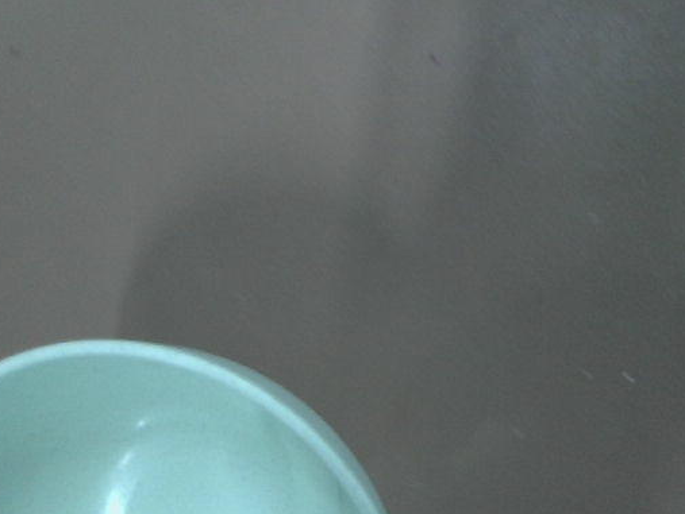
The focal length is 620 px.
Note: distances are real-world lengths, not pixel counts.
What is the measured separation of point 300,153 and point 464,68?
0.217 ft

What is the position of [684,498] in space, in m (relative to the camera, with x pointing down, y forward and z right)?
(0.077, 0.197, 0.109)

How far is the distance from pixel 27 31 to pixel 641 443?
28.7 centimetres

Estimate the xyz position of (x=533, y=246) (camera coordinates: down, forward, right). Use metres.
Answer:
(-0.004, 0.212, 0.065)

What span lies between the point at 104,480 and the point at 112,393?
31 mm

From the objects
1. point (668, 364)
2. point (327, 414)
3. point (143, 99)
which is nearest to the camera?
point (668, 364)

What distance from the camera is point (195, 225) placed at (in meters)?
0.245

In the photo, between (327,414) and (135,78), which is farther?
(135,78)

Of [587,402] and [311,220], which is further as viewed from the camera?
[311,220]

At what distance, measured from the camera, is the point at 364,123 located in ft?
0.750

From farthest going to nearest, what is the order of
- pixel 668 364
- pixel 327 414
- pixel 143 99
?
pixel 143 99 → pixel 327 414 → pixel 668 364

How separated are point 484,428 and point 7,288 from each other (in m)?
0.204

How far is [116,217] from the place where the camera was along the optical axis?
0.833 ft

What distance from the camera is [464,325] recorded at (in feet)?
0.710

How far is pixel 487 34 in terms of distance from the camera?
0.716 ft

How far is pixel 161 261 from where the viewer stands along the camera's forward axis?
9.77 inches

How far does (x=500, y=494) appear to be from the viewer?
21.1 centimetres

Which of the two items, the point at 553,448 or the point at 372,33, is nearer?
the point at 553,448

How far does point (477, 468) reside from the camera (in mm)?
214

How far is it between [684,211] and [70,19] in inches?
9.72

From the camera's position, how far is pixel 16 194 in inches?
10.51

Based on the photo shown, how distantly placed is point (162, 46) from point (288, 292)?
0.111 metres

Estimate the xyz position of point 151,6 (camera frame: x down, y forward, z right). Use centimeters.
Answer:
(-10.1, 25.3, -7.6)
